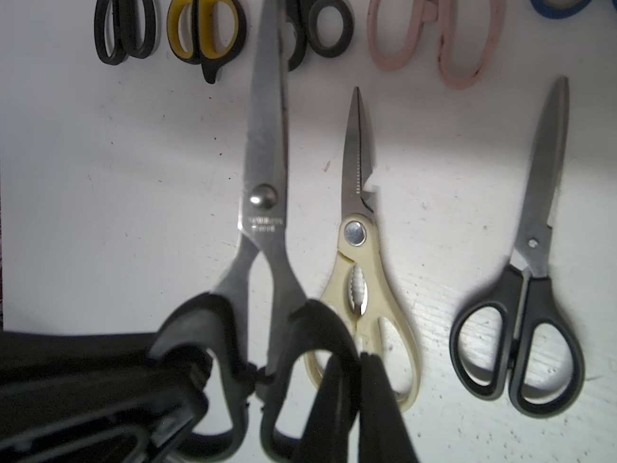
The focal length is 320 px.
### Horizontally speaking, is the cream scissors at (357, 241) between the black handle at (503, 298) and the left edge of the image?
Yes

### Listing them right to left as the camera sees them, which should I name first, the black handle or the cream scissors?
The black handle

